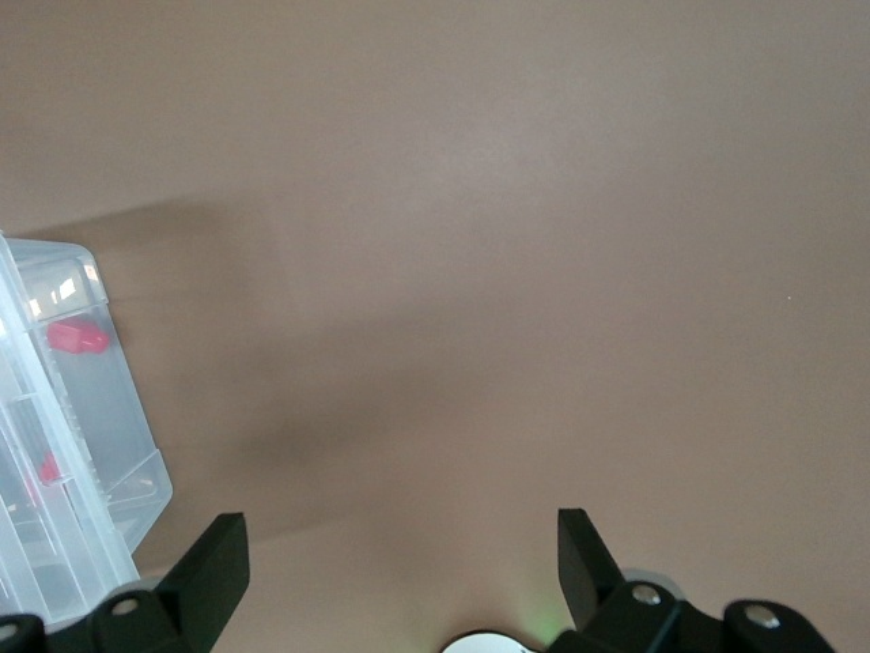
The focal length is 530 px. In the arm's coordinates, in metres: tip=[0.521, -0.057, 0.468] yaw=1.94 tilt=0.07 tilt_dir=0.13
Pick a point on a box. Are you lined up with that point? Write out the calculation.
Box: pixel (86, 486)
Where the gripper would land: (431, 308)
Gap right in the picture ≈ -0.316 m
Gap up in the picture ≈ -0.134 m
Picture right, in the arm's axes = (cos(yaw), sin(yaw)) = (cos(1.94), sin(1.94)) = (-0.361, 0.933)
Picture up, in the arm's axes = (-sin(yaw), cos(yaw)) = (-0.933, -0.361)
Move = gap right × picture right + gap up × picture up = -0.316 × (-0.361, 0.933) + (-0.134) × (-0.933, -0.361) = (0.239, -0.246) m
Target = tip + move = (0.521, -0.057) + (0.239, -0.246) = (0.760, -0.303) m
Length of the move = √(0.239² + (-0.246)²) = 0.343 m
Lined up (within 0.02 m)? 0.343 ≥ 0.02, so no
